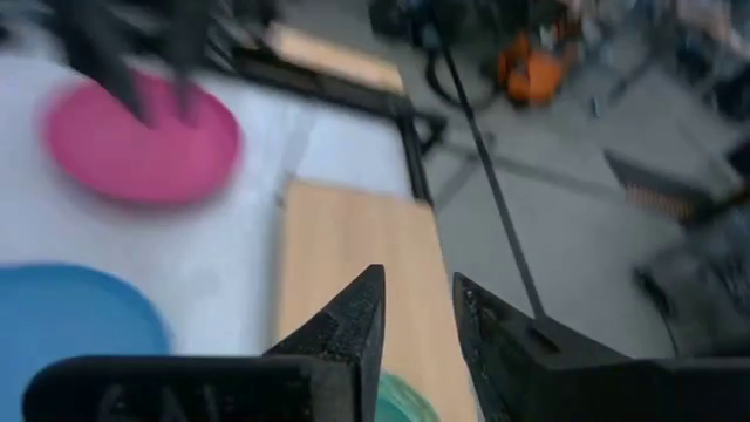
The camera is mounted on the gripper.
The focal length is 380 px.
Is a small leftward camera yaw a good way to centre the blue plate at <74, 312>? yes
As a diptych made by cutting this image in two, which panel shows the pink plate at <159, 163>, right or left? left
